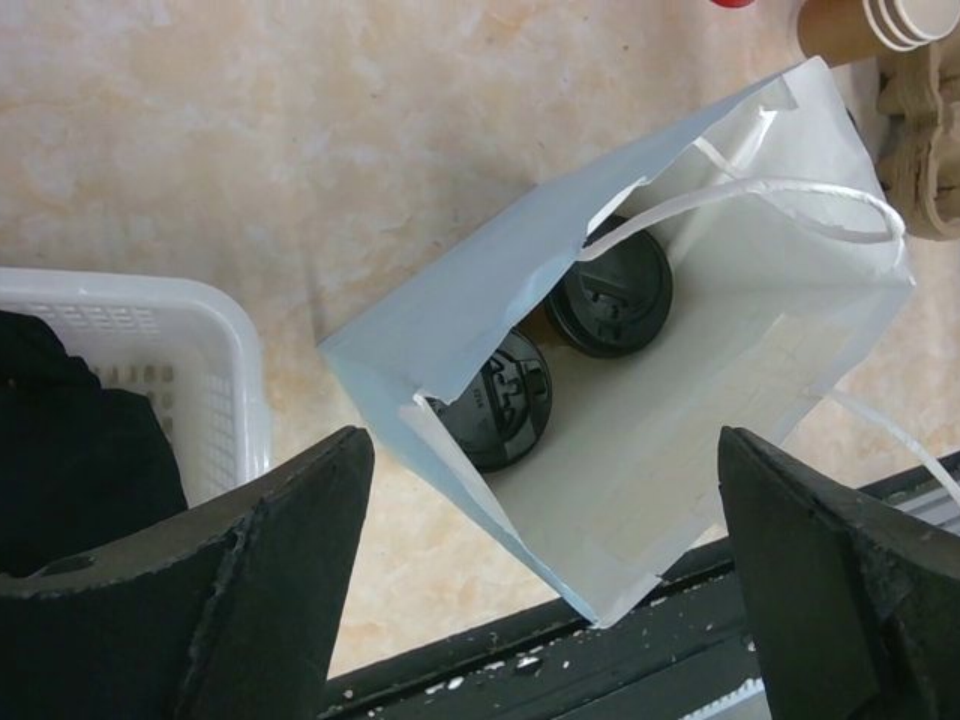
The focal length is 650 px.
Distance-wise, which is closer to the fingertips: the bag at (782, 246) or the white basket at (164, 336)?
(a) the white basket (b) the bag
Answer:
(b) the bag
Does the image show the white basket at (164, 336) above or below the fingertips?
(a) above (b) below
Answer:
(a) above
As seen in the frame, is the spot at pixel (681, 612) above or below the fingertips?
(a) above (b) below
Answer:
(b) below
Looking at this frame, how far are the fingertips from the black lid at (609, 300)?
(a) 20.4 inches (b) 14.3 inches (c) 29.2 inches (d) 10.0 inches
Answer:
(d) 10.0 inches
